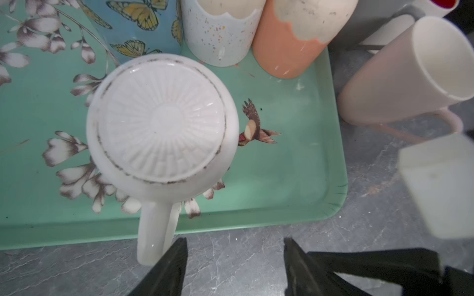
> Report the horizontal and vertical correction that brings the gripper in line with the blue butterfly mug at 139,27. Give it in mm. Tell me briefly.
Shift 82 mm left and 112 mm up.
> Quick one: lateral offset from the jaws to the green tray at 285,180 in mm? Tell me briefly.
For the green tray: 62 mm right.
> What distance along the pointing axis separates the jaws from the pink-handled white mug at 417,77 in mm? Tell me briefly.
Roughly 95 mm.
> How deep is the blue butterfly mug at 139,27 relative to the fingertips, in the gripper's pointing direction in mm? Tell me briefly.
107 mm ahead.
> Question for the scene: gripper goes 40 mm ahead in its facing direction — is the green tray still beyond it? (Y/N)
Y
> How far to the left or right of where the gripper is pointing is the pink-handled white mug at 417,77 in mm? Tell me briefly.
Roughly 160 mm right for the pink-handled white mug at 417,77.
